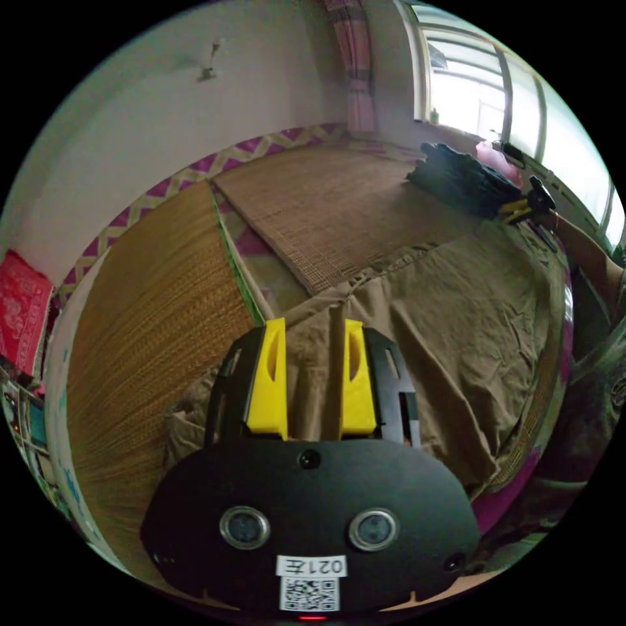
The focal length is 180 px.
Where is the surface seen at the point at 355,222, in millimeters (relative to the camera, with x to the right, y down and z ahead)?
(122, -311, 545)

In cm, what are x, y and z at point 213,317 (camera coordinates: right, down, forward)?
(-24.0, -0.3, 38.7)

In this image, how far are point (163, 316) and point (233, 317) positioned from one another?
222 mm

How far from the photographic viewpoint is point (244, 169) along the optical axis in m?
1.189

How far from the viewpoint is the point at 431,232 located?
481 mm

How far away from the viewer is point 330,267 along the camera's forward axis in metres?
0.448

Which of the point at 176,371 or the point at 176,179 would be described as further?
the point at 176,179

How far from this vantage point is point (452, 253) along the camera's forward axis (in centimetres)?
41.4

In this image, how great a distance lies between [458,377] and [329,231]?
0.510 meters

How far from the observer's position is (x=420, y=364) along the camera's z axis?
0.288 metres

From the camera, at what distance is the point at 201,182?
3.932 ft

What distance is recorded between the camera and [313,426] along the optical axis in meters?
0.252

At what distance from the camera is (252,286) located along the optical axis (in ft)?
1.488

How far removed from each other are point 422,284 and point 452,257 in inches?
6.54

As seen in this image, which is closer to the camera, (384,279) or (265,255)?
(384,279)

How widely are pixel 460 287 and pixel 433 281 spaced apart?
0.259ft

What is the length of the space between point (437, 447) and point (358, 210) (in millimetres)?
703

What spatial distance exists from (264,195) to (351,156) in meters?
0.902

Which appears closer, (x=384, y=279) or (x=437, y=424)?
(x=437, y=424)

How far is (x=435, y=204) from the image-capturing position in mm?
586

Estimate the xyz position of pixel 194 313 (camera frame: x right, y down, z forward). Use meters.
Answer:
(-0.299, -0.013, 0.391)

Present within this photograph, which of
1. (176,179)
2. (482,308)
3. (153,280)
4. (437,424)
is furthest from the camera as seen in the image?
(176,179)

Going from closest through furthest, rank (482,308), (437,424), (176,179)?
(437,424) < (482,308) < (176,179)
